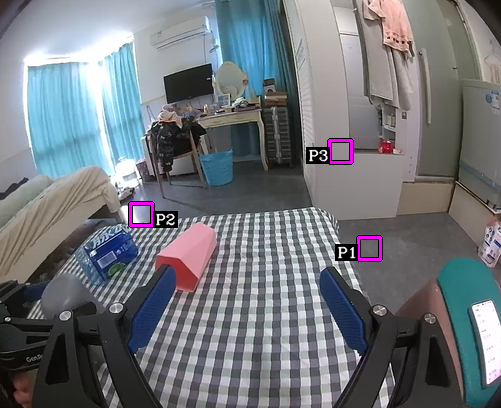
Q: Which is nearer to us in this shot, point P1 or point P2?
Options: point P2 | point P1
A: point P1
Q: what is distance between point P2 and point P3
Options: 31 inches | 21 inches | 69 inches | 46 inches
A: 69 inches
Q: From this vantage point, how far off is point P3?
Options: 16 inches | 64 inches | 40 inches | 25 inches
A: 40 inches
